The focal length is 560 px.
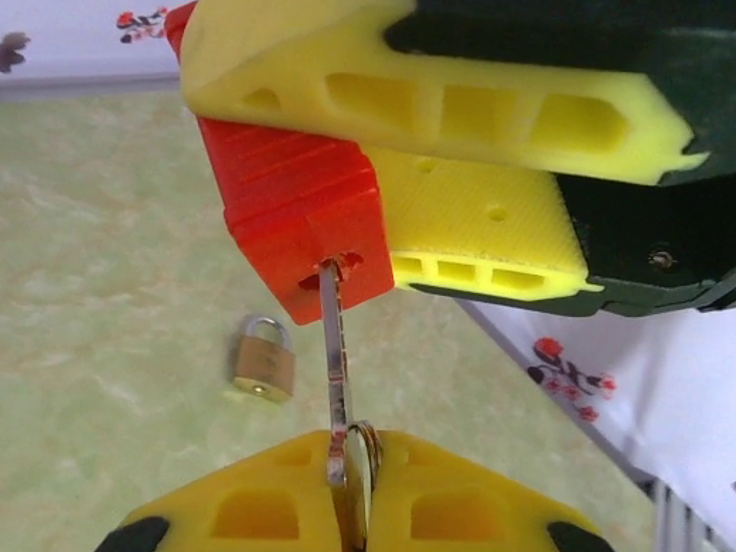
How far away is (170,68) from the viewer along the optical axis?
64.3 cm

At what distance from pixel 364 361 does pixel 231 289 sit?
0.137 metres

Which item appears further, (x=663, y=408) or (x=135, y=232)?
(x=663, y=408)

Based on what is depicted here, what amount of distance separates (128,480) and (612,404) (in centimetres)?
55.3

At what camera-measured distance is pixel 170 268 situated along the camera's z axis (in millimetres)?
452

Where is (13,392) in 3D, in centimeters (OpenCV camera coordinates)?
(-21.0, 6.9, 32.2)

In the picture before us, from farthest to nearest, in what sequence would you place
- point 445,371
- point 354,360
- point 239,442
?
point 445,371, point 354,360, point 239,442

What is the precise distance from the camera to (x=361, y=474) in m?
0.080

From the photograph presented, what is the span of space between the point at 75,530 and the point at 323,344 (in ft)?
0.800

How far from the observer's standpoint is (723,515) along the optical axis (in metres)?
0.654

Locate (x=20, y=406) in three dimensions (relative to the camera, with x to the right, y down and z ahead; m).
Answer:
(-0.204, 0.077, 0.319)

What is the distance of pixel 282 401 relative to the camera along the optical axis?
0.428m

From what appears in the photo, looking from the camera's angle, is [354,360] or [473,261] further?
[354,360]

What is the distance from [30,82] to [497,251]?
554 mm

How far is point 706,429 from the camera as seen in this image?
63.3 cm

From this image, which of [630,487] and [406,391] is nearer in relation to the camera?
[406,391]

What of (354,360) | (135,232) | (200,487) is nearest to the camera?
(200,487)

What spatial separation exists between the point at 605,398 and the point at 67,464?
580 mm

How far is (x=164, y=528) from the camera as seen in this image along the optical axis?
0.205ft

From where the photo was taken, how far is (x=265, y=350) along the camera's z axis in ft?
1.413

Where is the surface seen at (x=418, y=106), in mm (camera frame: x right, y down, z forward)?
(6, -20, 65)

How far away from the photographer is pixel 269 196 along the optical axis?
0.237 ft

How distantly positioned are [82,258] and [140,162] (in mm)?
140
